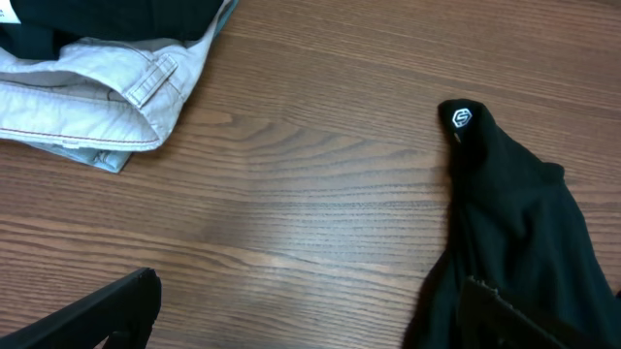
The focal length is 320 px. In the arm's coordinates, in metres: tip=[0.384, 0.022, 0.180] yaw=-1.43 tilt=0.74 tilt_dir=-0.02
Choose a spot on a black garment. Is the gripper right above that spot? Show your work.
Black garment: pixel (520, 247)
Going straight down, the gripper lands at: (277, 271)
Offset right in the picture ≈ 0.197 m
Offset up in the picture ≈ 0.022 m
Picture right, in the arm's axes = (cos(yaw), sin(yaw)) = (cos(-1.43), sin(-1.43)) = (0.140, -0.990)
Picture up, in the arm's axes = (-sin(yaw), cos(yaw)) = (0.990, 0.140)
Move = offset right * picture right + offset up * picture up = 0.197 * (0.140, -0.990) + 0.022 * (0.990, 0.140) = (0.049, -0.192) m
Target = tip + move = (0.384, 0.022) + (0.049, -0.192) = (0.433, -0.170) m
Distance to move = sqrt(0.049^2 + (-0.192)^2) = 0.198 m
Lined up (within 0.02 m)? 0.198 >= 0.02, so no
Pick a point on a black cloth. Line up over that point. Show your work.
Black cloth: pixel (59, 20)
Going straight down, the gripper lands at: (277, 271)
Offset right in the picture ≈ -0.146 m
Offset up in the picture ≈ 0.149 m
Picture right, in the arm's axes = (cos(yaw), sin(yaw)) = (cos(-1.43), sin(-1.43)) = (0.140, -0.990)
Picture up, in the arm's axes = (-sin(yaw), cos(yaw)) = (0.990, 0.140)
Move = offset right * picture right + offset up * picture up = -0.146 * (0.140, -0.990) + 0.149 * (0.990, 0.140) = (0.127, 0.165) m
Target = tip + move = (0.384, 0.022) + (0.127, 0.165) = (0.511, 0.187) m
Distance to move = sqrt(0.127^2 + 0.165^2) = 0.208 m
Lined up before moving (within 0.02 m)? 0.208 >= 0.02, so no
